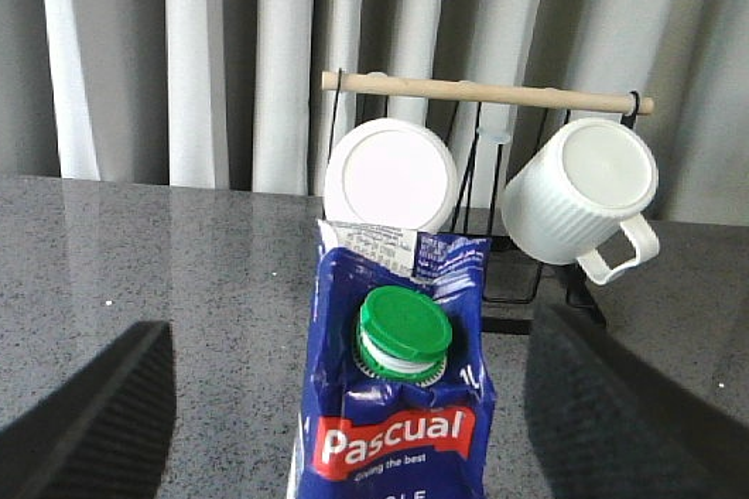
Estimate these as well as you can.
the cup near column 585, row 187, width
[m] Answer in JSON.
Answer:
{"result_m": 0.099}
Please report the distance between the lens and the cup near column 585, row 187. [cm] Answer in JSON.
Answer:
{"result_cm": 45.4}
